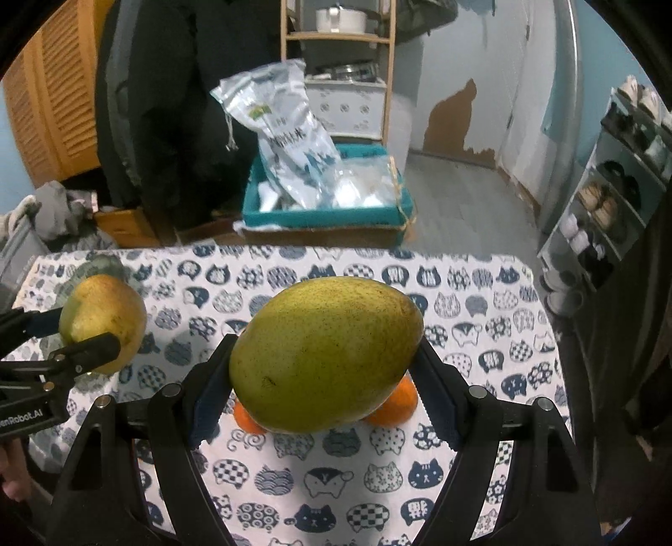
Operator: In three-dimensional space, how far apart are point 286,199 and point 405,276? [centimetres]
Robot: 33.0 centimetres
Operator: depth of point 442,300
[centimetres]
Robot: Close to 33.9 centimetres.
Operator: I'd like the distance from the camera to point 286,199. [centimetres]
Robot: It's about 55.7 centimetres away.
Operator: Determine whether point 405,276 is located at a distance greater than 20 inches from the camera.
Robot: No
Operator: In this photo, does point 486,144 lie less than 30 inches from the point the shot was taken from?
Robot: No
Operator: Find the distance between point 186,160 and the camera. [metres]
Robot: Approximately 0.554 metres.
